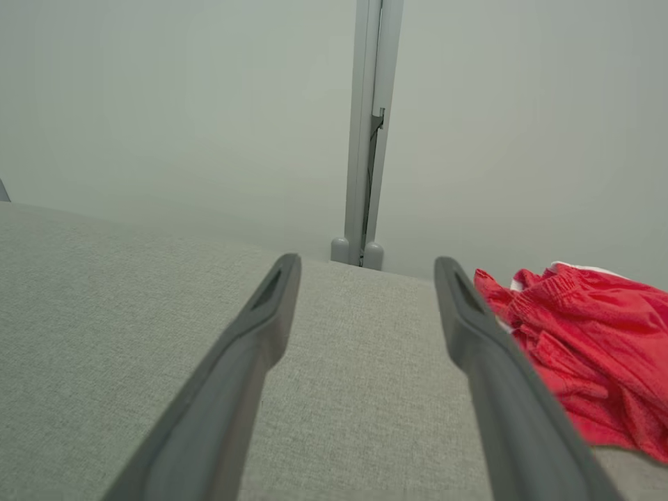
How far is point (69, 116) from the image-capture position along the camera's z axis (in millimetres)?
774

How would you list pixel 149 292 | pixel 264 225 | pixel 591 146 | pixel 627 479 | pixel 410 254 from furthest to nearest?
pixel 264 225
pixel 410 254
pixel 591 146
pixel 149 292
pixel 627 479

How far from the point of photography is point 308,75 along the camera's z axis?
0.569 meters

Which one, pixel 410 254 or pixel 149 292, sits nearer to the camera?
pixel 149 292

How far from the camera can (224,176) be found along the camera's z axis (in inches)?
28.39

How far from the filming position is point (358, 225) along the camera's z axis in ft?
2.243

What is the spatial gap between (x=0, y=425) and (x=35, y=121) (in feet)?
2.820

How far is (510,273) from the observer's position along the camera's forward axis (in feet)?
2.050

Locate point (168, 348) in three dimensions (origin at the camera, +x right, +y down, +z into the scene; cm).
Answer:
(-12.8, 7.6, 27.9)

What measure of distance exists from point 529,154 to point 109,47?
2.563 ft

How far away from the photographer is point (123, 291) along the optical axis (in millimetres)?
340

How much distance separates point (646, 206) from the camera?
1.611 ft

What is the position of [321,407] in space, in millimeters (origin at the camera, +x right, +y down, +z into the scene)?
(-8, 107, 236)

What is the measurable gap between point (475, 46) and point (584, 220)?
33.6 centimetres

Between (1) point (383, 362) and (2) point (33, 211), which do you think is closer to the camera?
(1) point (383, 362)

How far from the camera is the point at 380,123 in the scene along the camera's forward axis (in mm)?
578

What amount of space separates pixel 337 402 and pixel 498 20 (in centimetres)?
52.9

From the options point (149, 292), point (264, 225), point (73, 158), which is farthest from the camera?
point (73, 158)

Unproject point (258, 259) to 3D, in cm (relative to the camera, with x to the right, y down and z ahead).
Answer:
(-8.9, 1.0, 42.0)

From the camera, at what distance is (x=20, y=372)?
0.254m

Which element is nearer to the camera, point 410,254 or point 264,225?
point 410,254

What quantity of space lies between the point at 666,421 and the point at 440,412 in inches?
5.75

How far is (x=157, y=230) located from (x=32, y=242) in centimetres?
13.1
